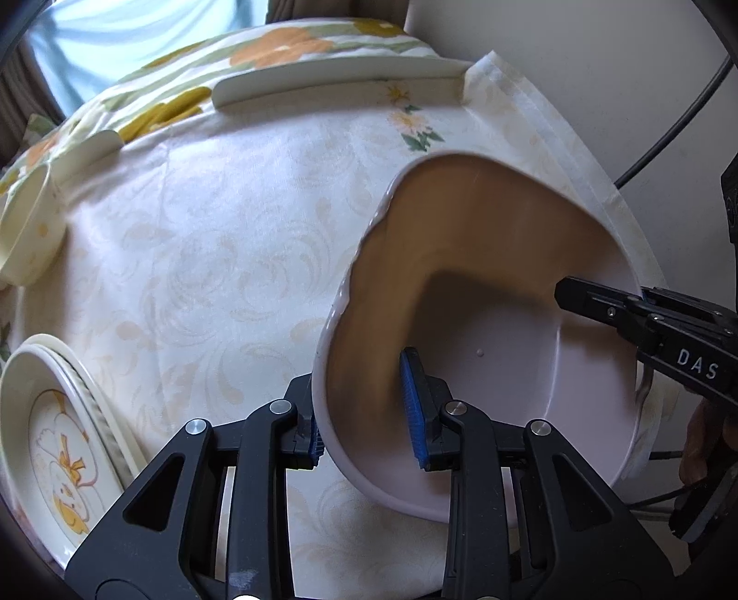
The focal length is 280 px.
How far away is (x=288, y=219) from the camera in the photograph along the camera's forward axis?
16.2 centimetres

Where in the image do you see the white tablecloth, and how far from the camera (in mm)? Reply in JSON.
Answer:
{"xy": [208, 259], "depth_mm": 146}

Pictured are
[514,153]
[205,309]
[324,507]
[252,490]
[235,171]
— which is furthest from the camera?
[514,153]

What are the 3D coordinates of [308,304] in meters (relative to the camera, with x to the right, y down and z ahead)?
(-0.031, 0.011, 0.143)

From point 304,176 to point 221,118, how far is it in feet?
0.355

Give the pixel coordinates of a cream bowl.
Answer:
(28, 231)

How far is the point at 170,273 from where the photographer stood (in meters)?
0.139

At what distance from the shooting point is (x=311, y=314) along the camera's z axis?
141mm

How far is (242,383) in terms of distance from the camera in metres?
0.123

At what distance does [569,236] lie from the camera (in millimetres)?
125

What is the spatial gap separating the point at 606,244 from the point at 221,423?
0.219 m

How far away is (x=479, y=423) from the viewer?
0.225 feet

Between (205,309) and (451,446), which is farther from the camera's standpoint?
(205,309)

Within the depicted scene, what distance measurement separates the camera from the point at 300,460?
6.4 cm

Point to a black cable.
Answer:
[689, 115]

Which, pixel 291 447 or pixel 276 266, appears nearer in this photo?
pixel 291 447

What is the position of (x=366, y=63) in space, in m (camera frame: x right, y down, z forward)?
(-0.002, -0.198, 0.201)

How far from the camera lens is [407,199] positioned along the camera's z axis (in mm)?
117

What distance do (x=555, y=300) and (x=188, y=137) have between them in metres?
0.299

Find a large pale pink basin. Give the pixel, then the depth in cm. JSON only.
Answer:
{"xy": [498, 286], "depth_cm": 15.7}

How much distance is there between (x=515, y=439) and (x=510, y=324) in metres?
0.096
